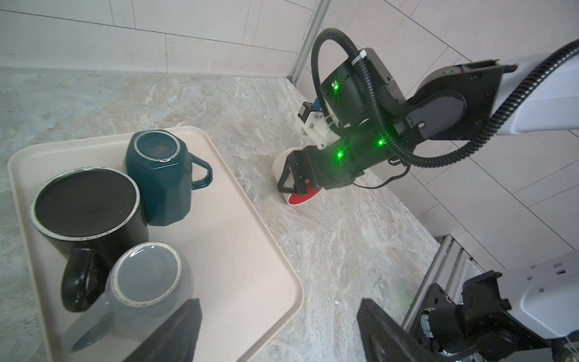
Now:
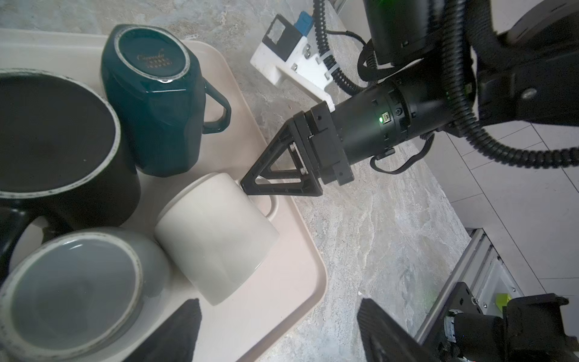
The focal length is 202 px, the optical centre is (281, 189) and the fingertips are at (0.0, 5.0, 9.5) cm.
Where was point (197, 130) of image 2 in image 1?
[187, 188]
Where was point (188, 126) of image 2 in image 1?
[181, 186]
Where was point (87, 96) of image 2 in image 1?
[118, 176]
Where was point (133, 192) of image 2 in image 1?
[144, 237]
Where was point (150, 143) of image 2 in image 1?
[155, 201]
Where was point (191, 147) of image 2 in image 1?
[184, 201]
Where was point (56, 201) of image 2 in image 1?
[105, 240]
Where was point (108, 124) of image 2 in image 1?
[131, 190]
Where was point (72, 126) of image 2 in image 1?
[111, 195]
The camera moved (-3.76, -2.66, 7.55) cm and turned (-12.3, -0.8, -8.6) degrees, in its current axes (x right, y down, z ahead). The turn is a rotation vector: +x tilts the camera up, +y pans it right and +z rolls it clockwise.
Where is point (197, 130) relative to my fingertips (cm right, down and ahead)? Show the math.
In image 1: (187, 188)
Lens distortion: small
Without the rotation = (187, 188) rotated by (12.3, 0.8, 8.6) degrees = (192, 130)
Disparity in x = 192 - 197 = -5 px, too small to triangulate
Estimated depth ≈ 19.0 cm
Right of the camera ≈ -7.9 cm
Down from the camera ≈ -5.2 cm
Offset = (right, down, depth) - fingertips = (-7.9, -5.2, 19.0) - (0.0, 5.0, 9.5) = (-7.9, -10.2, 9.5) cm
Between the fingers? no
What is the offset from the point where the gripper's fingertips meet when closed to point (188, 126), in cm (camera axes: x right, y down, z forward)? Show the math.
In image 1: (181, 186)
Lens distortion: small
Without the rotation = (181, 186) rotated by (12.3, 0.8, 8.6) degrees = (186, 127)
Disparity in x = 186 - 188 = -2 px, too small to triangulate
Estimated depth ≈ 17.2 cm
Right of the camera ≈ -7.9 cm
Down from the camera ≈ -5.0 cm
Offset = (right, down, depth) - fingertips = (-7.9, -5.0, 17.2) - (0.0, 5.0, 9.5) = (-7.9, -10.0, 7.7) cm
Between the fingers? no
